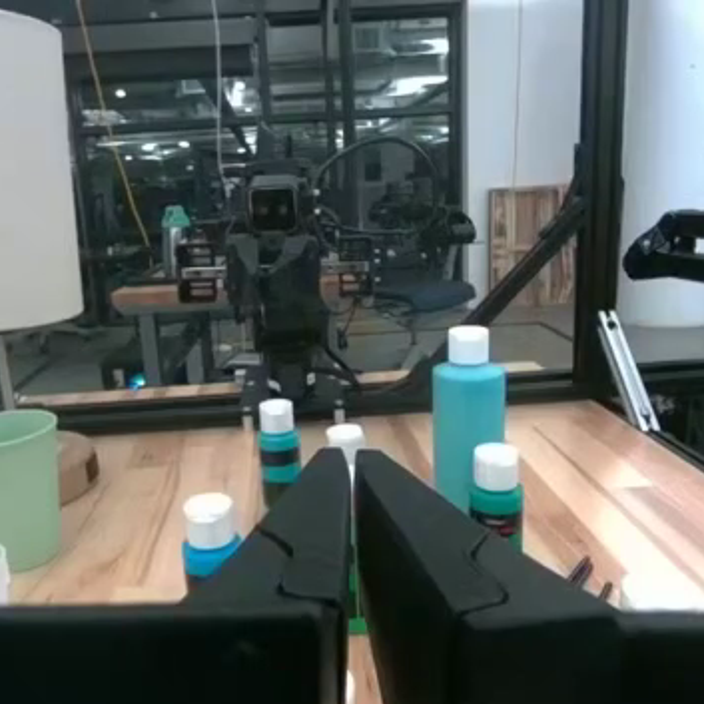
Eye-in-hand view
Would a 13 cm advance of the TCP along its approach vector fall short of the tall blue bottle near (467, 377)? Answer in JSON. Answer: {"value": true}
What left-right shift would put the TCP in line with the small blue bottle near (210, 545)? In cm, please. Answer in JSON. Positive means left. Answer: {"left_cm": 6.2}
Left/right offset of the tall blue bottle near (467, 377) with respect to the end effector? In cm, please. Answer in JSON. Positive means left. Answer: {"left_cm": -9.8}
Quick check: fingertips to the small blue bottle near (210, 545), along the approach axis, how far? In cm, please. Answer in JSON. Answer: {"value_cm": 19.9}
